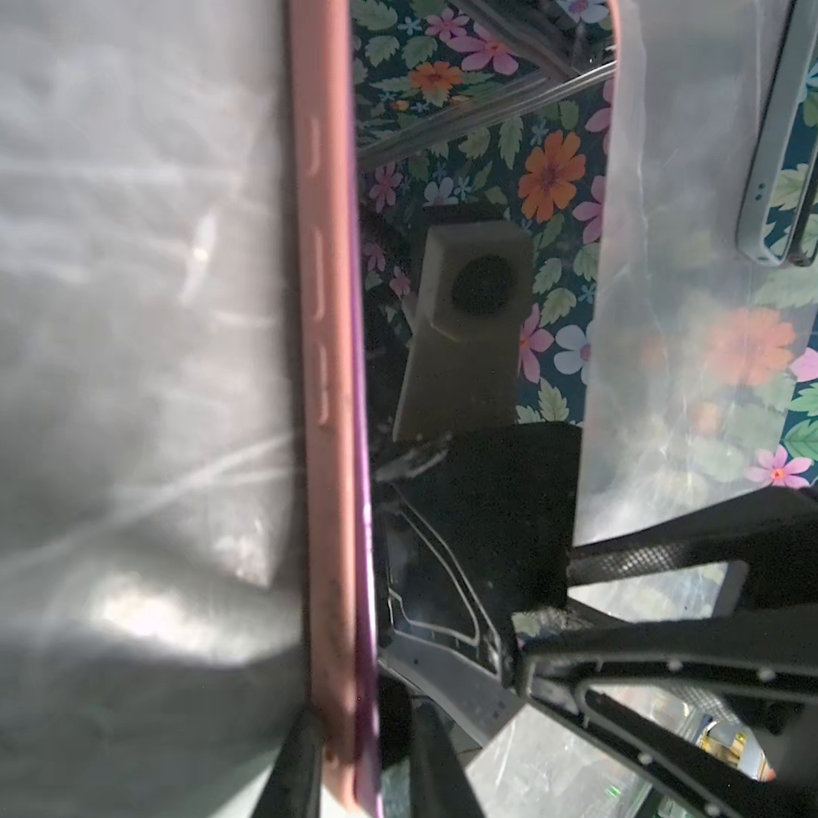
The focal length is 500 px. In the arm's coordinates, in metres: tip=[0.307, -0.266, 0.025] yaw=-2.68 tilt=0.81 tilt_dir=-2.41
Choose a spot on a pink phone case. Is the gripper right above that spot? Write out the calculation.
Pink phone case: pixel (336, 453)
Going straight down, the gripper lands at: (367, 737)
Offset right in the image ~ -0.005 m
Offset up in the image ~ 0.053 m
Image right, in the arm's axes = (cos(yaw), sin(yaw)) = (cos(-2.68), sin(-2.68)) = (-0.895, -0.445)
Image up, in the arm's axes = (-sin(yaw), cos(yaw)) = (0.445, -0.895)
Move = offset right * image right + offset up * image up = -0.005 * (-0.895, -0.445) + 0.053 * (0.445, -0.895) = (0.028, -0.045) m
New position = tip + move = (0.307, -0.266) + (0.028, -0.045) = (0.335, -0.311) m
Distance to move = sqrt(0.028**2 + (-0.045)**2) = 0.053 m
Lined up (within 0.02 m)? 0.053 >= 0.02, so no
